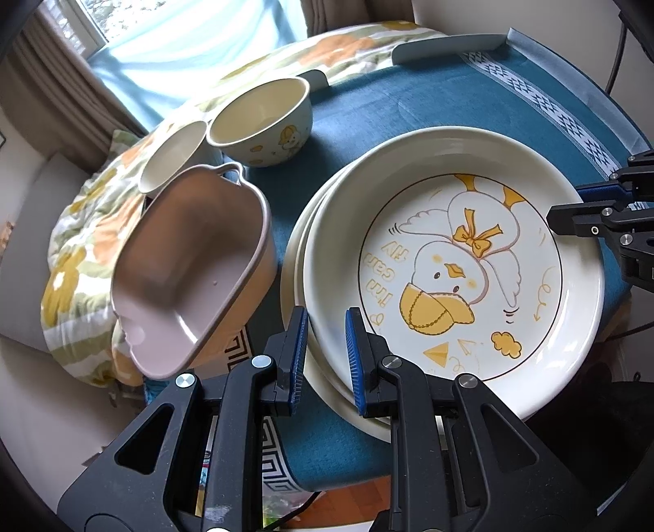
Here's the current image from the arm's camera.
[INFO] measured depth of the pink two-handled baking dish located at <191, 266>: 7.9 inches.
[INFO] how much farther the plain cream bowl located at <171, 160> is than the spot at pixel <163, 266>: 2.2 inches.
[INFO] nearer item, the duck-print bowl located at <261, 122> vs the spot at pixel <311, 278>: The spot at pixel <311, 278>.
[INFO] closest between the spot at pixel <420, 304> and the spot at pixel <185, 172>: The spot at pixel <420, 304>.
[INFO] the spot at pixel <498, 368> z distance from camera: 3.8 inches.
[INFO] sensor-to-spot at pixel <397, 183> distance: 5.8 inches.
